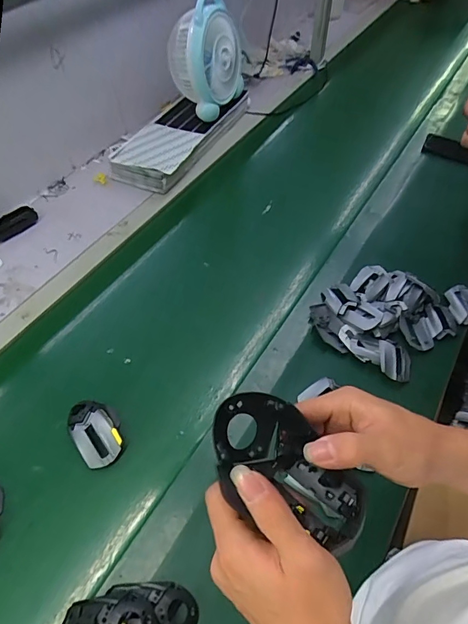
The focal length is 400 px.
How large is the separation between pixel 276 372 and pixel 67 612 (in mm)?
436

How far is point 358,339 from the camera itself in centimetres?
71.9

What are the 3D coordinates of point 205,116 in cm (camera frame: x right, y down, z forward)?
(-7.1, -48.7, 101.3)

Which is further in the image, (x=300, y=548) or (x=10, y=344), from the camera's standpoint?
(x=10, y=344)

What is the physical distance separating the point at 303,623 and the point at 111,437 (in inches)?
17.52

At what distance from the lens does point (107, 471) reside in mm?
599

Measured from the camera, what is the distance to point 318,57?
1.448 m

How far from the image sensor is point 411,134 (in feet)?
3.743

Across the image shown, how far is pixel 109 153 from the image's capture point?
1031 millimetres

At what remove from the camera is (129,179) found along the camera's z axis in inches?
38.08

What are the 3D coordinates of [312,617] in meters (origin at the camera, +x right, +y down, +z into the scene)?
(0.044, 0.170, 0.222)

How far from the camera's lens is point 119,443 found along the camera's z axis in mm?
607

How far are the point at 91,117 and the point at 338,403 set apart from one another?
0.979 meters

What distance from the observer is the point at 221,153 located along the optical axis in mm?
1134

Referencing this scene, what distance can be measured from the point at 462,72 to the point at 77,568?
1.690m

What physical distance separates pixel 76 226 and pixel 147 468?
57.1 cm

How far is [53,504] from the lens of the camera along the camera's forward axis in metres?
0.574

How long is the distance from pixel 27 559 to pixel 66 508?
0.073m

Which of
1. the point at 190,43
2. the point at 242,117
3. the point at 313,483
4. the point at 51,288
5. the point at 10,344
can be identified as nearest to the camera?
the point at 313,483

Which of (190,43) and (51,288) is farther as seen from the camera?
(190,43)

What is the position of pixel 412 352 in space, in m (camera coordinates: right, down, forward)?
(0.318, 0.072, 0.715)

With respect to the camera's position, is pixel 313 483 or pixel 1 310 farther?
pixel 1 310

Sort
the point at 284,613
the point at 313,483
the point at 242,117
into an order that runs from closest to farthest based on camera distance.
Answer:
the point at 284,613, the point at 313,483, the point at 242,117
